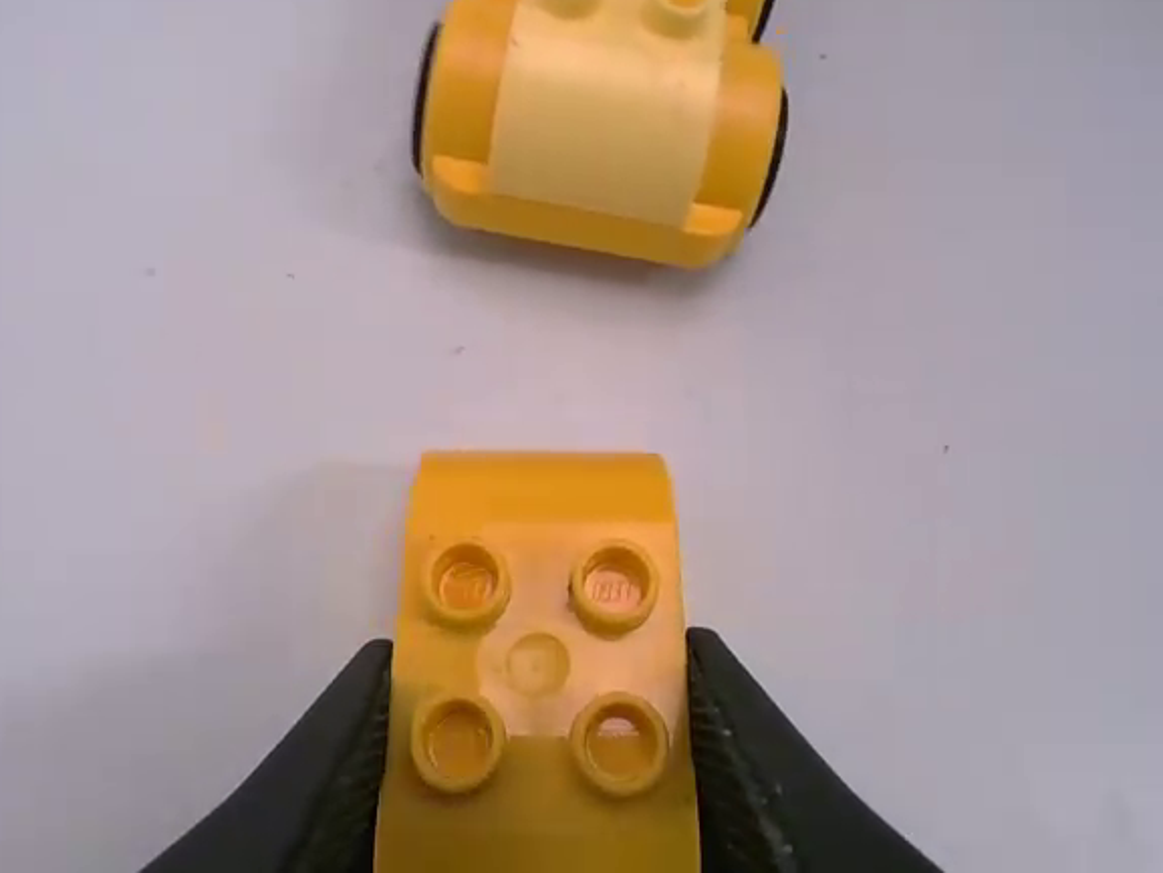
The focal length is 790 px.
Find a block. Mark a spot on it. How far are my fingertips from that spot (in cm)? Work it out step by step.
Where the fingertips would meet: at (539, 682), depth ≈ 9.5 cm
Block: at (539, 662), depth ≈ 8.4 cm
Ahead = object depth − fingertip depth = 8.4 − 9.5 = -1.1 cm
Right of the fingertips ≈ 0.0 cm
Down from the fingertips ≈ -0.6 cm
Distance = √(ahead² + right² + down²) = √((-1.1)² + 0.0² + (-0.6)²) = 1.3 cm
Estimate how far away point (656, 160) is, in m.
0.119
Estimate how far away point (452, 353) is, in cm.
13.4
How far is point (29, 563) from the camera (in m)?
0.113
